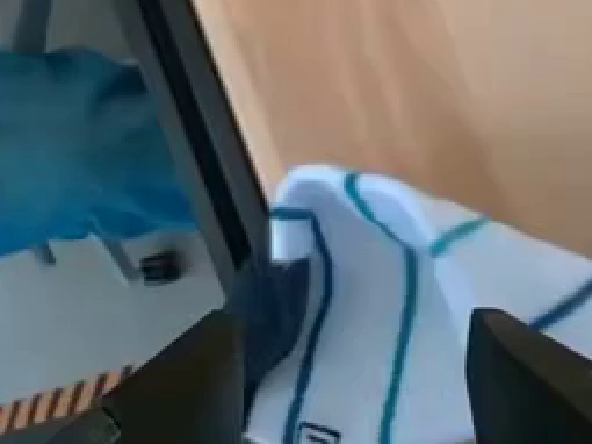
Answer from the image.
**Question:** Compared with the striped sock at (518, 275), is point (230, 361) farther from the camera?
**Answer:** No

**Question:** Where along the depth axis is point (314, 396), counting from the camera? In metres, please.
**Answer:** 0.150 metres

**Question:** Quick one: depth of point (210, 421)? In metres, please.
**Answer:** 0.085 metres

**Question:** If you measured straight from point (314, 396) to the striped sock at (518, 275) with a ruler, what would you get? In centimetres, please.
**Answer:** 4.6 centimetres

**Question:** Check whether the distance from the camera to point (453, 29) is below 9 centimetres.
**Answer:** No

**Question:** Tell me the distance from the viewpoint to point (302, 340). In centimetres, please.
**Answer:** 15.0 centimetres

